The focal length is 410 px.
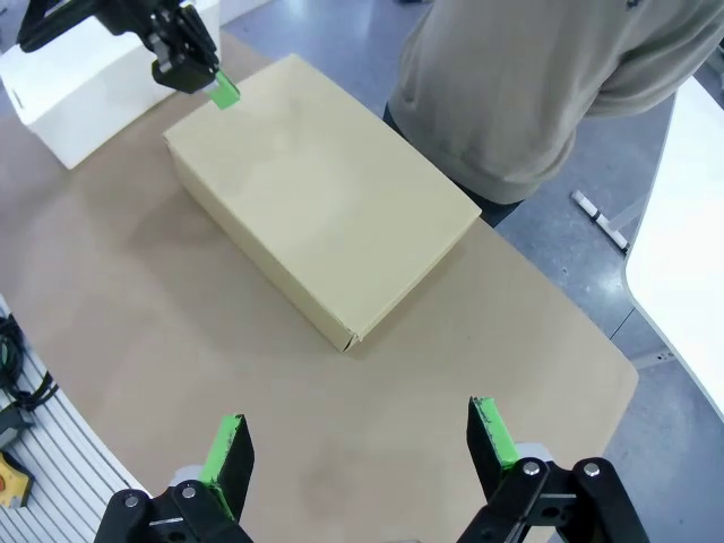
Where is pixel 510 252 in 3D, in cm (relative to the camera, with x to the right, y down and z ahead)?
(22.7, -4.3, 59.2)

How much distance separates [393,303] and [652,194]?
0.676 meters

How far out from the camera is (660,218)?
676 mm

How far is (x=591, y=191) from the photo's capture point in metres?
1.773

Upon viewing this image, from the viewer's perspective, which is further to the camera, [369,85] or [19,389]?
[369,85]

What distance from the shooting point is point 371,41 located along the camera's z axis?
204.1cm

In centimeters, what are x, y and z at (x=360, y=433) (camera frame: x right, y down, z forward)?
(0.0, 18.8, 48.5)

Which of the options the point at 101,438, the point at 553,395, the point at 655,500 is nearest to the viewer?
the point at 101,438

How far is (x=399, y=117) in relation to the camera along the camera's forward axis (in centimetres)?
74.8

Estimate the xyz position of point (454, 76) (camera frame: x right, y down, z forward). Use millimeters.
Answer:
(143, -313, 563)

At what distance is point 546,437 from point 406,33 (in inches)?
91.07

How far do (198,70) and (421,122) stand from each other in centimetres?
50.8

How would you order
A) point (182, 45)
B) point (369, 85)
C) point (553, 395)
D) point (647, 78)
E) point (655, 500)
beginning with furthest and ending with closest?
1. point (369, 85)
2. point (655, 500)
3. point (553, 395)
4. point (647, 78)
5. point (182, 45)

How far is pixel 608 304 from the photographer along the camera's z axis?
1588 millimetres

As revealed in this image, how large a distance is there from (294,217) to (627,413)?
171.4cm

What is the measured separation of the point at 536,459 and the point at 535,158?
1.972 ft

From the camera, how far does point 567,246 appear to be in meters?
1.652

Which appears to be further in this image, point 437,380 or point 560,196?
point 560,196

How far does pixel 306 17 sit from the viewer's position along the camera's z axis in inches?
81.17

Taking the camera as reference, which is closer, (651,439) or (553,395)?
(553,395)

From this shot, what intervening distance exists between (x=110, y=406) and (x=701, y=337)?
40.07 inches

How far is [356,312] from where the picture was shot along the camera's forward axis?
16.05 inches

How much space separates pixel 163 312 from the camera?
0.496m
